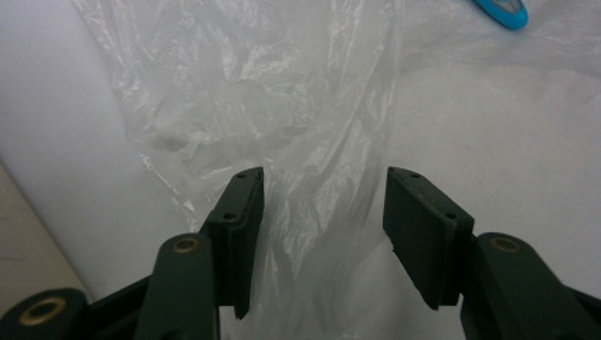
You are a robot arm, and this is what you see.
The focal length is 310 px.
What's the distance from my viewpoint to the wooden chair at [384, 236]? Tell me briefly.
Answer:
I can't find the wooden chair in this picture.
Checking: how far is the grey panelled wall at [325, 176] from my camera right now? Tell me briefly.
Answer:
This image doesn't seem to have a grey panelled wall in it.
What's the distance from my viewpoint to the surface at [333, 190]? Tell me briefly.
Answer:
The camera is separated from the surface at [333, 190] by 9.9 cm.
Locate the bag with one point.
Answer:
[312, 163]
